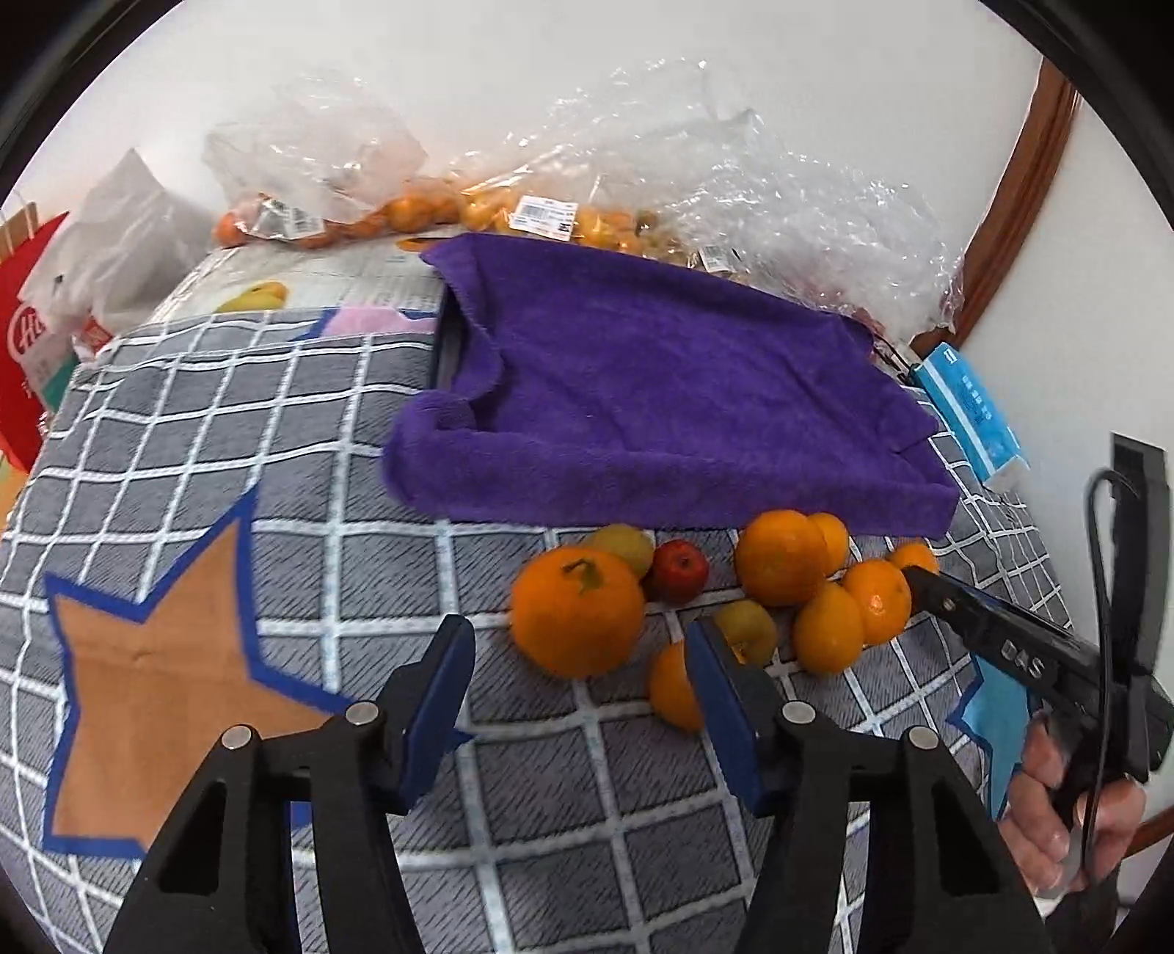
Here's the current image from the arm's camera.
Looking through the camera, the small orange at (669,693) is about 131 millimetres away.
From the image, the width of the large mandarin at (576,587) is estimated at 42 millimetres.
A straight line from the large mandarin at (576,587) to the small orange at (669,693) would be 46 millimetres long.
